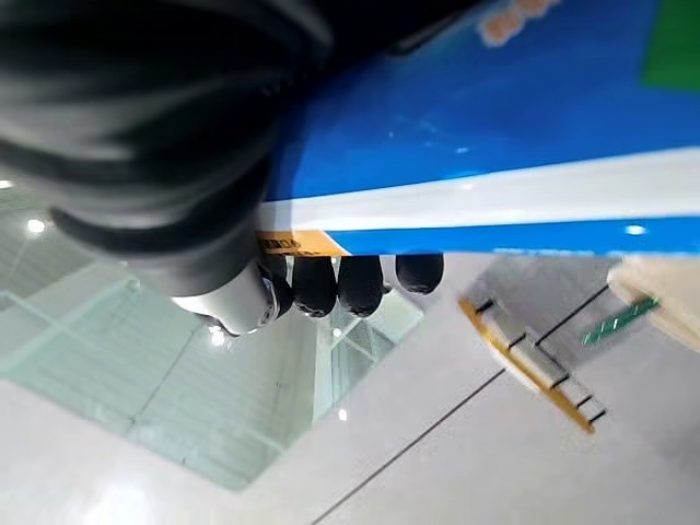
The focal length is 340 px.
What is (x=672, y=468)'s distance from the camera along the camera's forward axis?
31.29 inches

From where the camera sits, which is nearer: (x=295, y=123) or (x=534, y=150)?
(x=534, y=150)

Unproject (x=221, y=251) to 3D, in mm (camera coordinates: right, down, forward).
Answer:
(-27, -7, 83)

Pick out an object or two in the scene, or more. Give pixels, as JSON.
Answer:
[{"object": "tube", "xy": [493, 142]}]

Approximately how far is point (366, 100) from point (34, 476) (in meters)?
1.328

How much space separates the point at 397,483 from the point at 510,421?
1.027 feet

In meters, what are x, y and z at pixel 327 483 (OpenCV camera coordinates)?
(-0.016, 0.498, 0.836)

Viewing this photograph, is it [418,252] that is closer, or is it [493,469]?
[418,252]

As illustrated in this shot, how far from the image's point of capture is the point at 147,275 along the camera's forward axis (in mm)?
83

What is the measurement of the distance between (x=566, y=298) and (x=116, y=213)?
2.364ft

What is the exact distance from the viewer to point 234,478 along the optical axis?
2.790ft

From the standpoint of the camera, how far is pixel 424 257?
12.4 centimetres

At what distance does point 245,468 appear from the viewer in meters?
0.839

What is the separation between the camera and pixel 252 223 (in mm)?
89

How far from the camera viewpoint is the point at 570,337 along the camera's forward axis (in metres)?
0.656

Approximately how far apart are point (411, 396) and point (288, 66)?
0.756m

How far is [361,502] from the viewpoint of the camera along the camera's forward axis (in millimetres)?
889

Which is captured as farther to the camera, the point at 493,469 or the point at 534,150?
the point at 493,469
